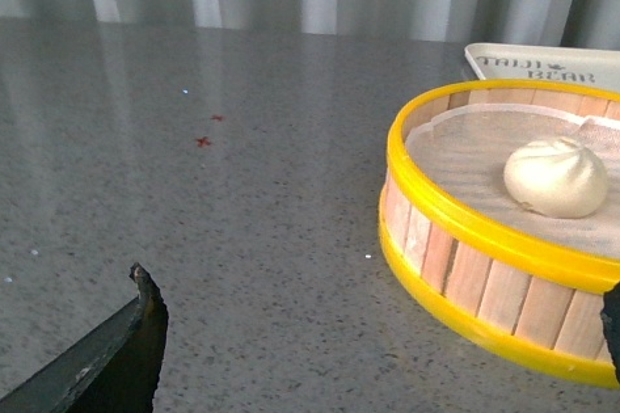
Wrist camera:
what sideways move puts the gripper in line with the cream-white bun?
11.8 cm to the right to line up with the cream-white bun.
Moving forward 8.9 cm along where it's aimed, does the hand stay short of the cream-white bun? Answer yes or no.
yes
